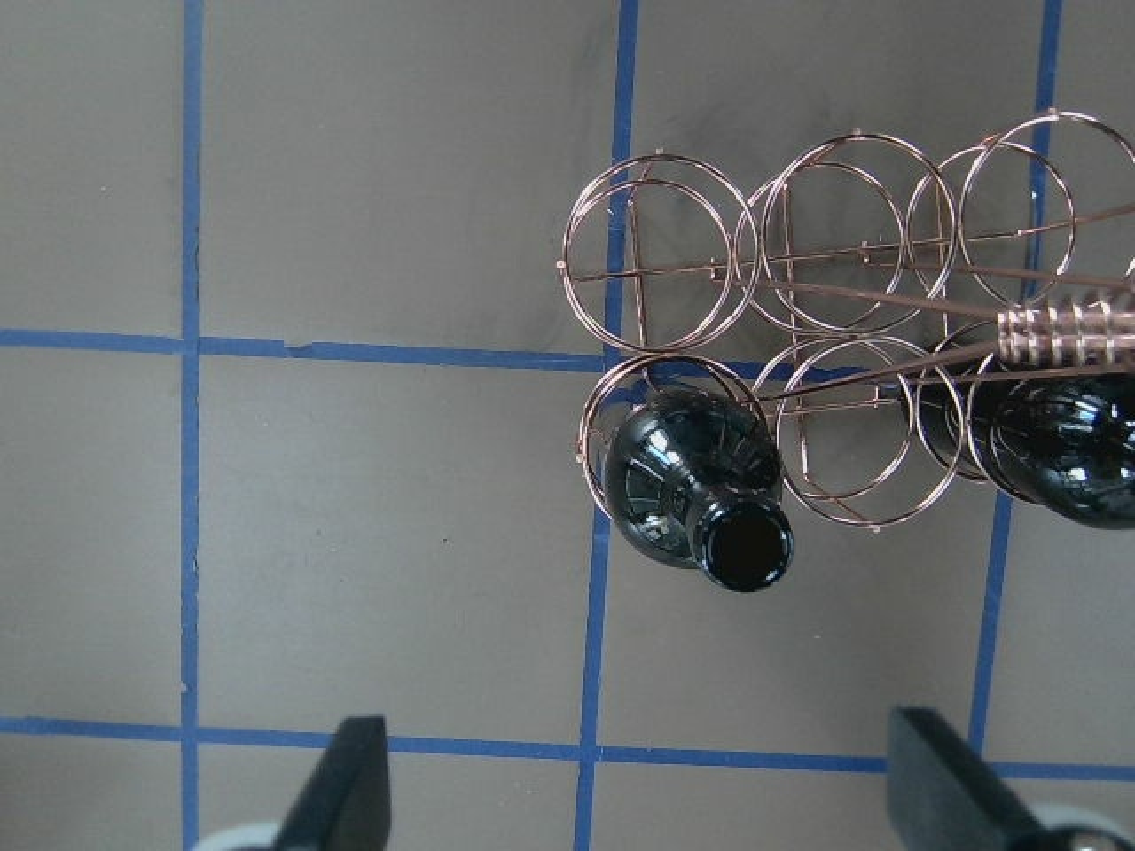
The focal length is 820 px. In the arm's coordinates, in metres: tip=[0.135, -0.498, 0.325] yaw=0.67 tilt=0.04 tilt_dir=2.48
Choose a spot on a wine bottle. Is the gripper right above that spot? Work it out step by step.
Wine bottle: pixel (692, 465)
Where the gripper would land: (598, 491)
Gap right in the image ≈ 0.032 m
Gap up in the image ≈ 0.035 m
Image right, in the arm's axes = (cos(yaw), sin(yaw)) = (cos(0.67), sin(0.67)) = (0.784, 0.621)
Image up, in the arm's axes = (-sin(yaw), cos(yaw)) = (-0.621, 0.784)
Move = gap right · image right + gap up · image up = 0.032 · (0.784, 0.621) + 0.035 · (-0.621, 0.784) = (0.003, 0.047) m
Goal = tip + move = (0.135, -0.498) + (0.003, 0.047) = (0.138, -0.451) m
Distance to move = √(0.003² + 0.047²) = 0.047 m
Lined up (within 0.02 m)? 0.047 ≥ 0.02, so no
